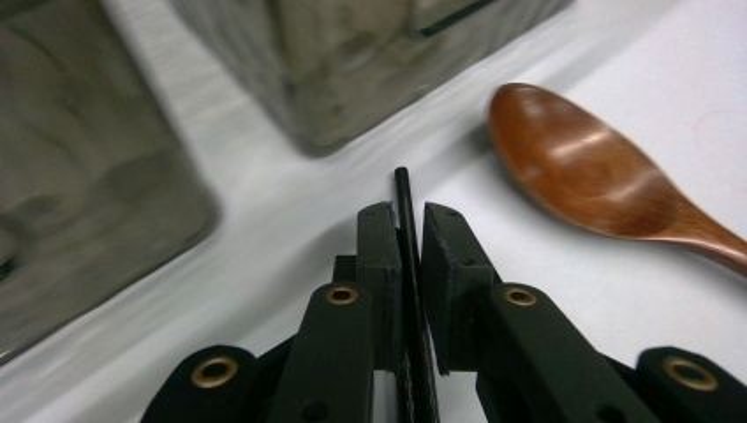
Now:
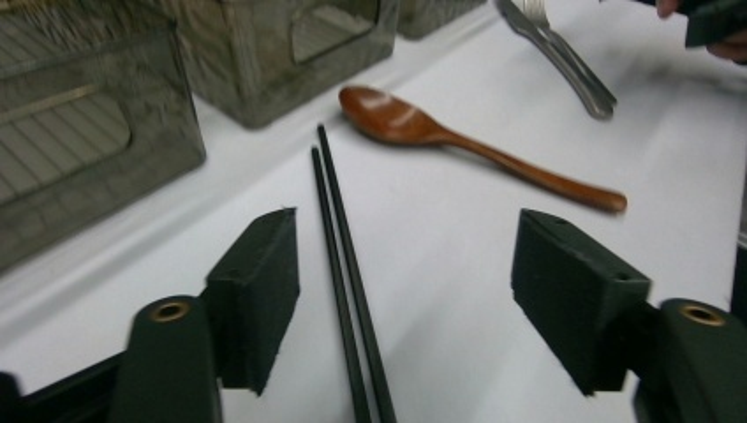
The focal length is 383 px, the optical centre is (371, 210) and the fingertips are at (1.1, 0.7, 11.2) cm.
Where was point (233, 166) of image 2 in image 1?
[275, 238]
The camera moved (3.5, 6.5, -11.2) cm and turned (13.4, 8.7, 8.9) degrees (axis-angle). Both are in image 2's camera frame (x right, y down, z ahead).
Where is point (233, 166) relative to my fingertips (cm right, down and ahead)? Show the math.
Match in image 1: (275, 238)
Lens distortion: small
With the camera's turn undone = (275, 238) rotated by (-13.4, -8.7, -8.9) degrees = (217, 357)
Parallax in y = 357 - 166 = 191 px
Pixels from centre = 357 - 210 = 147 px
Depth = (focal length × move down - pixels from centre × move ahead) / parallax = (383 × 6.5 - 147 × (-11.2)) / 191 = (2489.5 - (-1646.4)) / 191 = 4135.9 / 191 = 21.7 cm
Right of the camera = (x - centre x) × depth / focal length = (233 - 371) × 21.7 / 383 = -7.8 cm
Down from the camera = (y - centre y) × depth / focal length = (166 - 210) × 21.7 / 383 = -2.5 cm
Offset = (right, down, depth) - fingertips = (-7.8, -2.5, 21.7) - (1.1, 0.7, 11.2) = (-8.9, -3.2, 10.5) cm
Between the fingers? no
